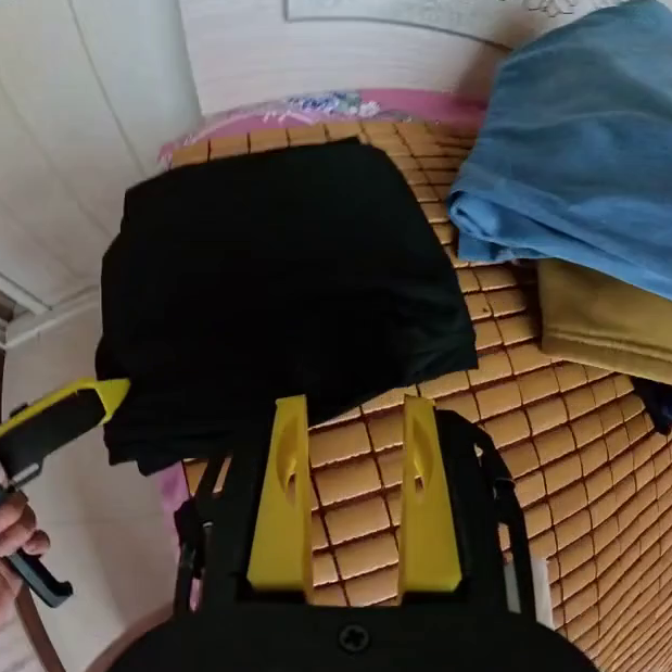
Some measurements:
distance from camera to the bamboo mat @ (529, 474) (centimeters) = 19
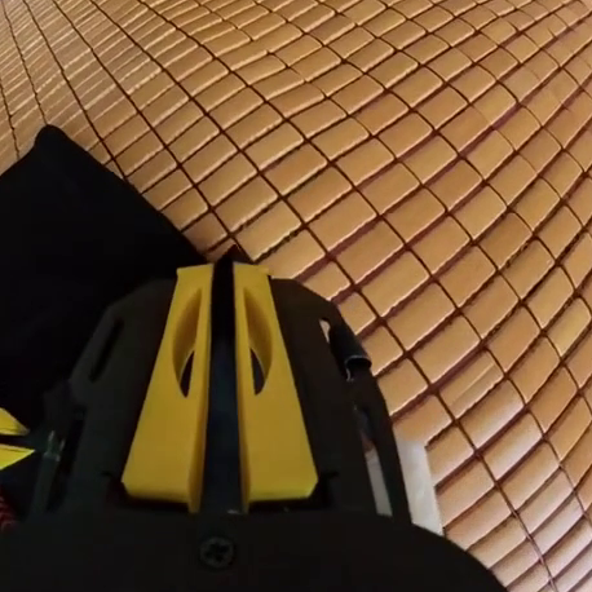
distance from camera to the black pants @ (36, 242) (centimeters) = 23
